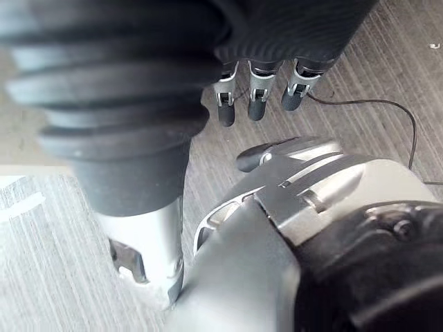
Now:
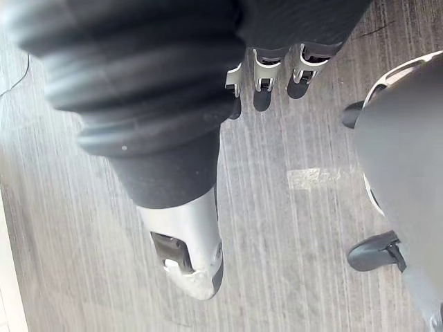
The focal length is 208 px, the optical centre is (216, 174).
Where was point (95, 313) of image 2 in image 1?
out of view
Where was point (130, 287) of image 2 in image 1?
out of view
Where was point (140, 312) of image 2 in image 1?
out of view
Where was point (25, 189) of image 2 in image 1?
out of view
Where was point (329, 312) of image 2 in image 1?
out of view
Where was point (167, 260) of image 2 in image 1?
on the gripper
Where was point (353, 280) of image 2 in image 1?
hidden
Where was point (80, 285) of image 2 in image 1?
out of view
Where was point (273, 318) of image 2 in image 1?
out of view
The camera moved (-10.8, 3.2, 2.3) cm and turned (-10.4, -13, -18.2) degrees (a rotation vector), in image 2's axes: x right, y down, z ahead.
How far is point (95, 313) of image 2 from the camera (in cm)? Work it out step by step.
Same point in image 1: out of view, so can't triangulate
Estimated depth ~ 98.8 cm
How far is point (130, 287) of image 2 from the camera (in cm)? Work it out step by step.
Same point in image 1: out of view, so can't triangulate
Estimated depth ~ 87.2 cm
